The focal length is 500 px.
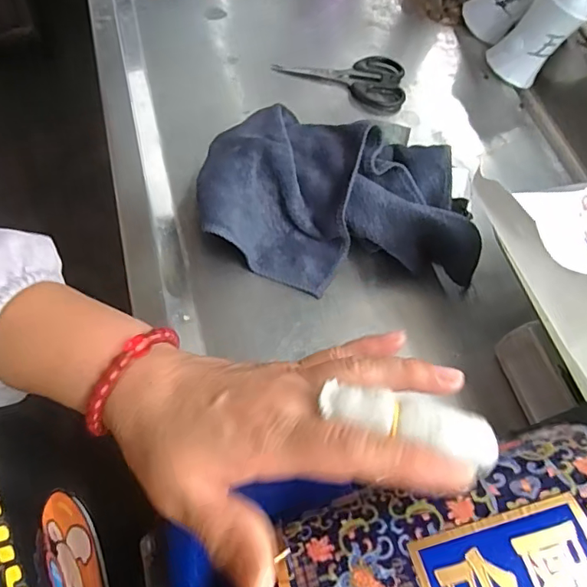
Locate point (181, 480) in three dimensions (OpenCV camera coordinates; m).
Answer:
(-0.046, 0.076, 0.206)

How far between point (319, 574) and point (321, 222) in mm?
257

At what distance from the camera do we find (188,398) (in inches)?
8.85

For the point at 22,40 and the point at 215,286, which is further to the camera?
the point at 22,40

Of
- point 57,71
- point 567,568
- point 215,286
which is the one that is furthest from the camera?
point 57,71

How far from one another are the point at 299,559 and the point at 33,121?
4.542 feet

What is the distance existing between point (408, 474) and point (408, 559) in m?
0.036

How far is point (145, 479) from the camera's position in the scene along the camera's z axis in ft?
0.708

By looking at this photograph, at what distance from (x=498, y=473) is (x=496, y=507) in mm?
16

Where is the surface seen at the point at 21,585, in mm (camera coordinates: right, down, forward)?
(-112, 120, 208)

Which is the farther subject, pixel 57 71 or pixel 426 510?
pixel 57 71

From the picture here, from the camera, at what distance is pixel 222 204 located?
1.192 feet

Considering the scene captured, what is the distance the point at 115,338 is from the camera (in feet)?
0.816

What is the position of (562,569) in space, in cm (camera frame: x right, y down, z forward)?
(9.9, 10.2, 19.0)

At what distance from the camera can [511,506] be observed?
20.2 cm

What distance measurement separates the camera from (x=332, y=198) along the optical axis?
0.390m

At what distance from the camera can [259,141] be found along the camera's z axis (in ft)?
1.287

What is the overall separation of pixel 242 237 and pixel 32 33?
4.084ft

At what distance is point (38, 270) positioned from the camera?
10.76 inches

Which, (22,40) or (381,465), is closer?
(381,465)

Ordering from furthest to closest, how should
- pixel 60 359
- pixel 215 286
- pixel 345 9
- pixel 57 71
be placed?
pixel 57 71
pixel 345 9
pixel 215 286
pixel 60 359

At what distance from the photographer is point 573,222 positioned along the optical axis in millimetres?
379

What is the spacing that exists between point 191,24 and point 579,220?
42.1cm
